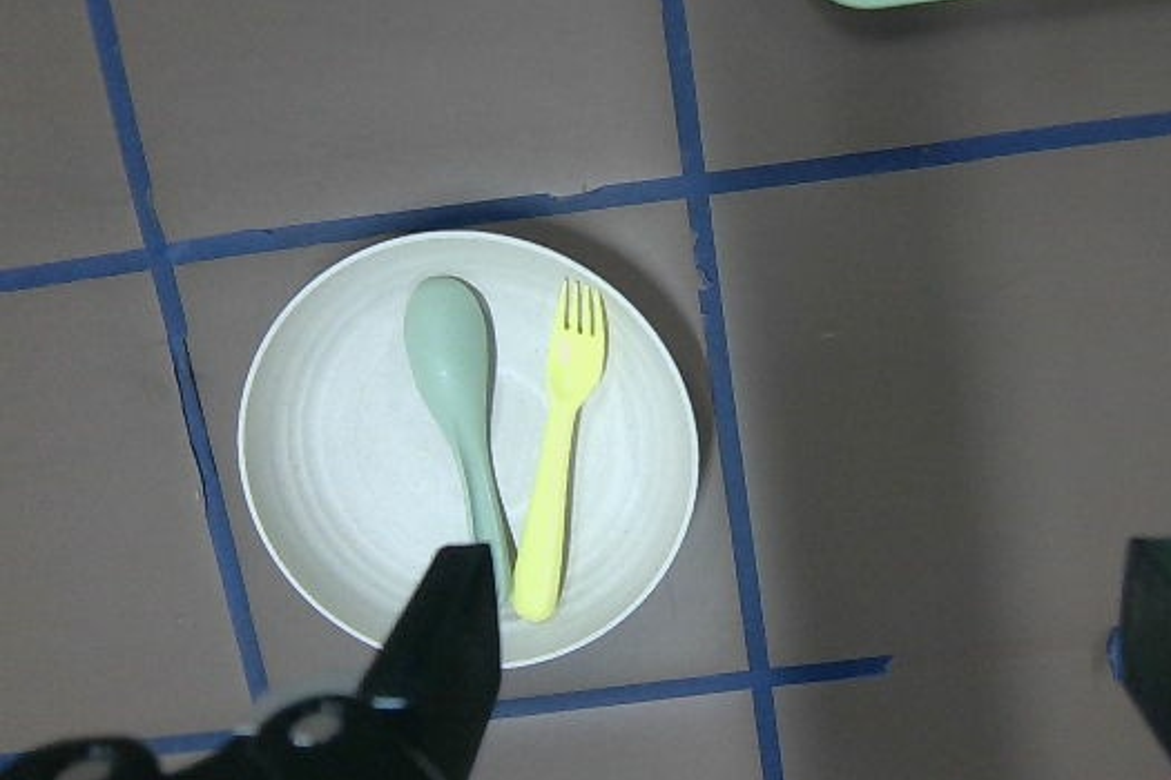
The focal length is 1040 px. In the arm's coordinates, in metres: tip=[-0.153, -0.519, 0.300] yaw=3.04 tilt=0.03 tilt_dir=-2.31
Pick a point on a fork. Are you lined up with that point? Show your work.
Fork: pixel (583, 337)
Going straight down, the gripper lands at: (761, 276)
Error right in the picture ≈ -0.077 m
Error up in the picture ≈ -0.024 m
Picture right, in the arm's axes = (cos(yaw), sin(yaw)) = (cos(3.04), sin(3.04)) = (-0.995, 0.101)
Picture up, in the arm's axes = (-sin(yaw), cos(yaw)) = (-0.101, -0.995)
Move = error right × picture right + error up × picture up = -0.077 × (-0.995, 0.101) + (-0.024) × (-0.101, -0.995) = (0.079, 0.016) m
Target = tip + move = (-0.153, -0.519) + (0.079, 0.016) = (-0.074, -0.503) m
Distance to move = √(0.079² + 0.016²) = 0.081 m
Lined up (within 0.02 m)? 0.081 ≥ 0.02, so no
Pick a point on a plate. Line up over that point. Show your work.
Plate: pixel (353, 495)
Going straight down, the gripper lands at: (761, 276)
Error right in the picture ≈ -0.185 m
Error up in the picture ≈ -0.097 m
Picture right, in the arm's axes = (cos(yaw), sin(yaw)) = (cos(3.04), sin(3.04)) = (-0.995, 0.101)
Picture up, in the arm's axes = (-sin(yaw), cos(yaw)) = (-0.101, -0.995)
Move = error right × picture right + error up × picture up = -0.185 × (-0.995, 0.101) + (-0.097) × (-0.101, -0.995) = (0.194, 0.078) m
Target = tip + move = (-0.153, -0.519) + (0.194, 0.078) = (0.041, -0.441) m
Distance to move = √(0.194² + 0.078²) = 0.209 m
Lined up before moving (within 0.02 m)? 0.209 ≥ 0.02, so no
